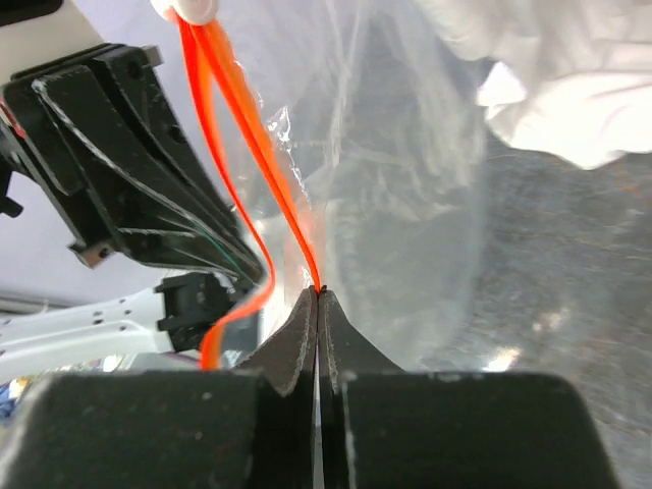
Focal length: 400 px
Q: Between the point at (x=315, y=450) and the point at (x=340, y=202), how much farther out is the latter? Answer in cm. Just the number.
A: 44.4
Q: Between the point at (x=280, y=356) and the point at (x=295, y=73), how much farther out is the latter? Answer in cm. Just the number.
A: 54.5
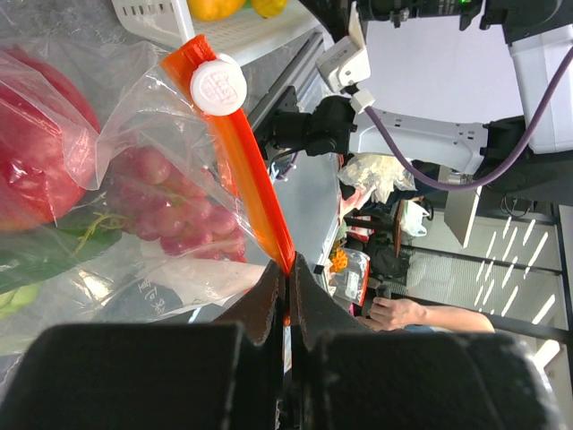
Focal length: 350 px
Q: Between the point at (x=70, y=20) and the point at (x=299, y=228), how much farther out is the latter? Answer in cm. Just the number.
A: 54.4
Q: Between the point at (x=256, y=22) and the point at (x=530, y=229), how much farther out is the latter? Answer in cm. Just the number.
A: 333.7
